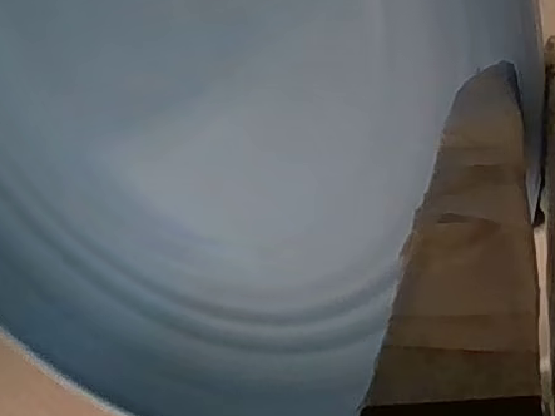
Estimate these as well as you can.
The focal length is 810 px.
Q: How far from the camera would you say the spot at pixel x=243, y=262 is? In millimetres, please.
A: About 193 mm
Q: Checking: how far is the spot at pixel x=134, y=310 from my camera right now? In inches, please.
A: About 8.0 in
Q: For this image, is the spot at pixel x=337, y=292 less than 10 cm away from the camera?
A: No
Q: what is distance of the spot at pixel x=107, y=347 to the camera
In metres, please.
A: About 0.203 m
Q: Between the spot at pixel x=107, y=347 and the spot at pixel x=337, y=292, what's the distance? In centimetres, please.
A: About 5.7 cm
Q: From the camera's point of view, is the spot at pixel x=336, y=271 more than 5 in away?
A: Yes
